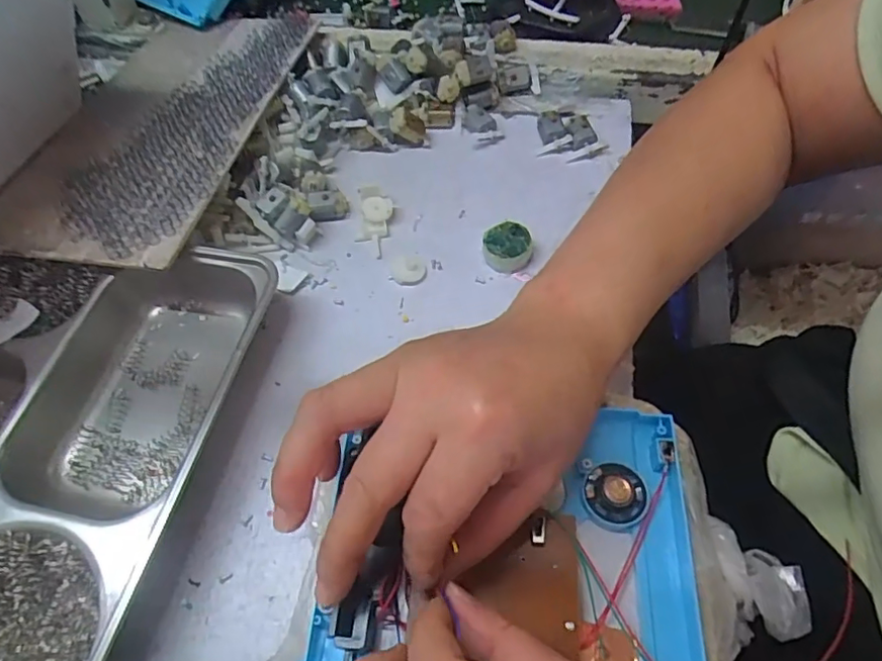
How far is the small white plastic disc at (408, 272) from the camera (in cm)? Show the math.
Edge pixels: (390, 270), (427, 270)
Actual size ~ 2.6 cm
Size in pixels = 427 - 390 = 37 px
Focal length ~ 570 px
Depth = focal length * actual size / size in pixels = 570 * 2.6 / 37 = 40.1 cm
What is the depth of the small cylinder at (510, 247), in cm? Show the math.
Edge pixels: (507, 220), (507, 274)
Actual size ~ 3.7 cm
Size in pixels = 274 - 220 = 54 px
Depth = focal length * actual size / size in pixels = 570 * 3.7 / 54 = 39.1 cm
